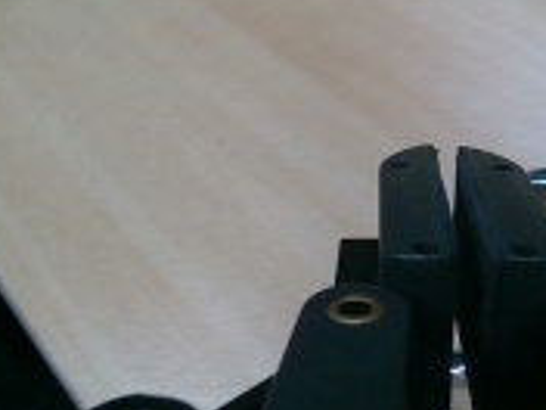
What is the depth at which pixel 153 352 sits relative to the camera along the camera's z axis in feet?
0.497

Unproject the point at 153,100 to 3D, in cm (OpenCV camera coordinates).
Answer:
(-3.1, -2.8, 19.0)

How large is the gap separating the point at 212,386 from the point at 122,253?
0.141 ft

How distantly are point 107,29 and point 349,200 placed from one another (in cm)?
10.5

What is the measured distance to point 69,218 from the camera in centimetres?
18.0

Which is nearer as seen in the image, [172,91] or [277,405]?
[277,405]

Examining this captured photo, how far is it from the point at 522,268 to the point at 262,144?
4.00 inches

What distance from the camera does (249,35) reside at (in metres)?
0.187

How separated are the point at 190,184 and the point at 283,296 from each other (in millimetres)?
41

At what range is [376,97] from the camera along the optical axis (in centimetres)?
16.0

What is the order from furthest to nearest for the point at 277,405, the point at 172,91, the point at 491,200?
the point at 172,91
the point at 491,200
the point at 277,405

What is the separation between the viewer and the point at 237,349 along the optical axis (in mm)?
144

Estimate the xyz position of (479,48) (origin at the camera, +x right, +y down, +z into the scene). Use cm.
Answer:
(5.0, -3.8, 15.5)

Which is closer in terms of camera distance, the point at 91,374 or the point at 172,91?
the point at 91,374

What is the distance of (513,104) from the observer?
0.144 metres

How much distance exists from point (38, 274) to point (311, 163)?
0.236ft

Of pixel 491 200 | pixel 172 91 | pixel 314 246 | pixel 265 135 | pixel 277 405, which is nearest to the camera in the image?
pixel 277 405

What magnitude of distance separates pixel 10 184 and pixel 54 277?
0.037 metres

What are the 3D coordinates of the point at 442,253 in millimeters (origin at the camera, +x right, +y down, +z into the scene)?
(20, 6, 78)

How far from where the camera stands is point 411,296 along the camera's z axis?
7.9cm

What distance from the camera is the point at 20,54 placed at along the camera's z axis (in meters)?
0.223

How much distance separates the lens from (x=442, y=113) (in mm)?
151
